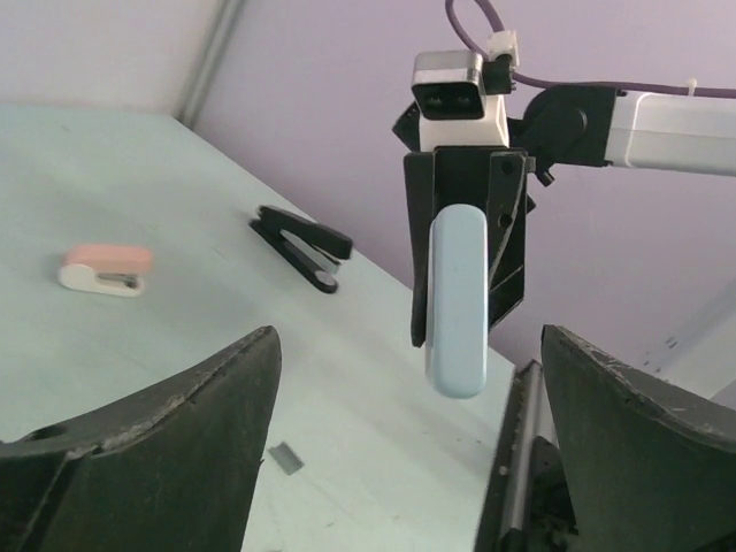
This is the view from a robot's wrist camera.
the spot at (25, 267) depth: 0.43 m
the spot at (274, 53) depth beyond the spot at (265, 339): 0.68 m
camera range gap the spot at (389, 222) over the spot at (436, 289): 0.56 m
